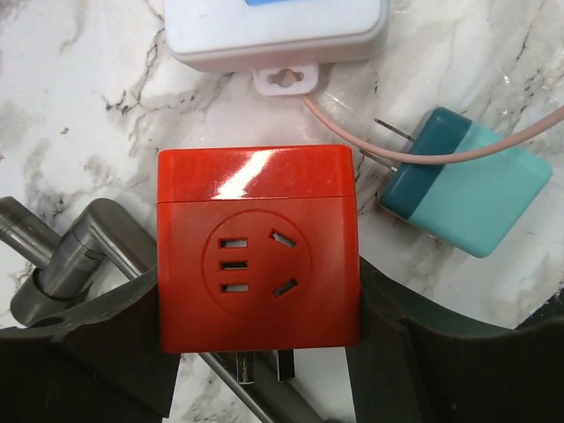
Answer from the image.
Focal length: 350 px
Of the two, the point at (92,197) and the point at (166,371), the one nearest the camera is the point at (166,371).
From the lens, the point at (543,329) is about 4.0 centimetres away.
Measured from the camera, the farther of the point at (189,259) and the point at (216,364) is the point at (216,364).
